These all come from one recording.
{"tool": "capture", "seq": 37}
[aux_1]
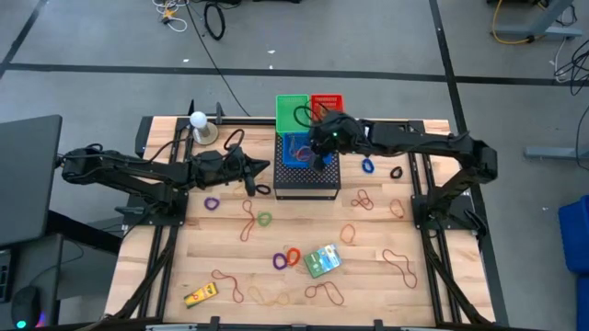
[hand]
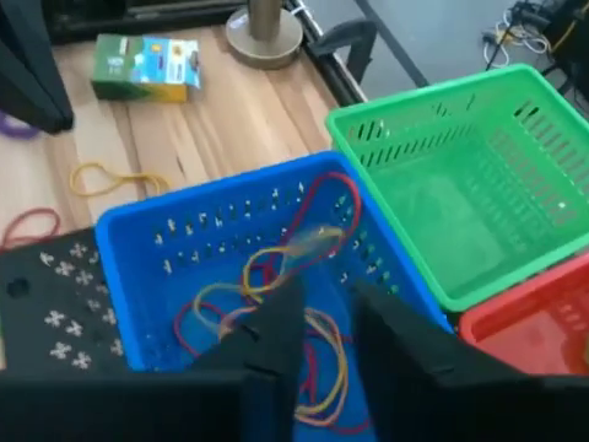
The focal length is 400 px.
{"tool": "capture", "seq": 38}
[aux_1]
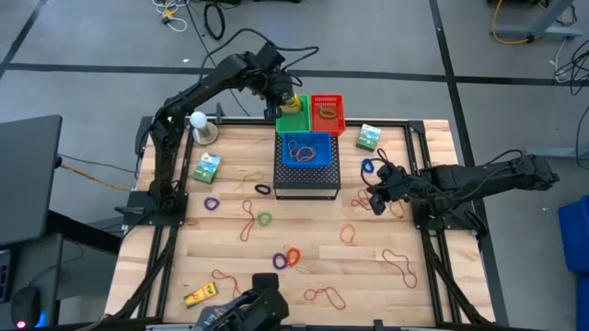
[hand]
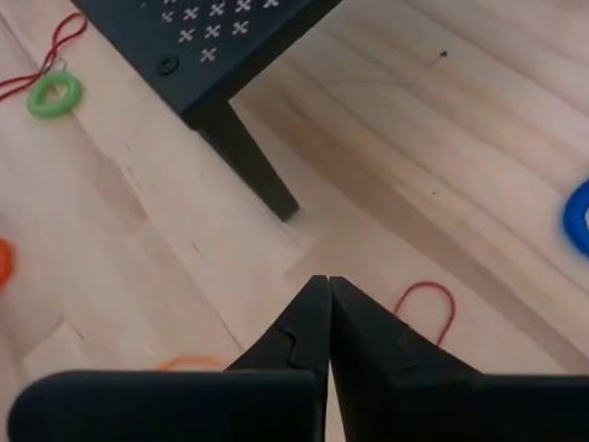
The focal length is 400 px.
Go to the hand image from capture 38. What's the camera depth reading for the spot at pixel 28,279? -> The depth of the spot at pixel 28,279 is 303mm.
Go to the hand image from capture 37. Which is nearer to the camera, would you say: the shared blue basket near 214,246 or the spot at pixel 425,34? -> When the shared blue basket near 214,246 and the spot at pixel 425,34 are compared by distance to the camera, the closer is the shared blue basket near 214,246.
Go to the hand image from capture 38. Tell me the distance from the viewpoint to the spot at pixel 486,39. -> The range from the camera to the spot at pixel 486,39 is 278mm.
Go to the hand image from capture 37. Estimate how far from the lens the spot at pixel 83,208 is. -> Seen from the camera, the spot at pixel 83,208 lies at a depth of 365mm.
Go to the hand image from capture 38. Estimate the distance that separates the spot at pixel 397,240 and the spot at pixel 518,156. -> Between the spot at pixel 397,240 and the spot at pixel 518,156, the distance is 91mm.
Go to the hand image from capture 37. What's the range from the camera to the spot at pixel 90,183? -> Along the camera's viewing axis, the spot at pixel 90,183 is 379mm out.
